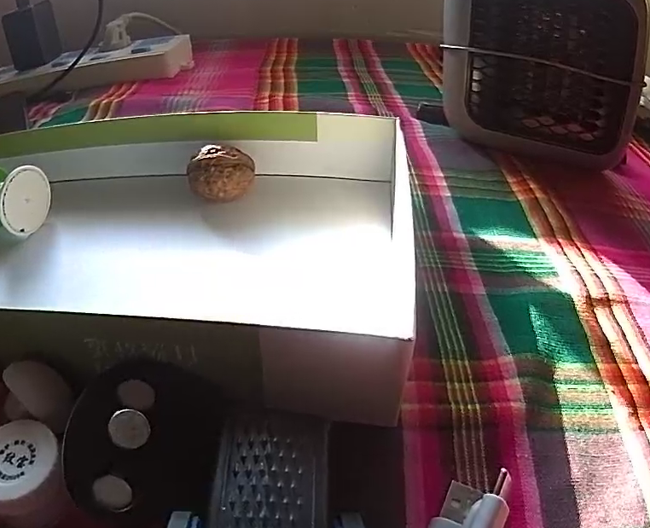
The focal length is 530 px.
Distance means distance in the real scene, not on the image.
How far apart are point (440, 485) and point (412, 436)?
0.057 ft

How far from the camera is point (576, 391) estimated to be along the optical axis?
0.522 ft

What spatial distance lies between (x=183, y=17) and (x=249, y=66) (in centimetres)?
17.9

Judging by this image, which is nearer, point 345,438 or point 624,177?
point 345,438

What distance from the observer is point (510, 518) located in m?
0.12

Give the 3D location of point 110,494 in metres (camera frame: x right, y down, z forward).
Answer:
(-0.051, 0.053, 0.108)

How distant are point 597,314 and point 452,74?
0.16 meters

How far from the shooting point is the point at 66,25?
1.779 feet

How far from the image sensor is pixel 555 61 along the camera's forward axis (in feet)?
0.85

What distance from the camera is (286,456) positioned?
0.371 feet

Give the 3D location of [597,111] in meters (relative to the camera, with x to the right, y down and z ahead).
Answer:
(0.155, -0.096, 0.265)

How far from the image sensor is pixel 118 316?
126 mm

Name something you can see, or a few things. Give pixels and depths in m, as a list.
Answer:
- green-white spool (13,200): 0.212 m
- small fan heater (546,55): 0.259 m
- walnut (222,170): 0.228 m
- small white jar (17,468): 0.109 m
- white open box (94,336): 0.131 m

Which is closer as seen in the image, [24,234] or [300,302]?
[300,302]

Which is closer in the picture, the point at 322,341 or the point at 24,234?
the point at 322,341

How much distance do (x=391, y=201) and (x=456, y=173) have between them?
0.192 feet

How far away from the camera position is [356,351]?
12.6cm

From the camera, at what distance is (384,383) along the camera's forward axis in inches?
5.18
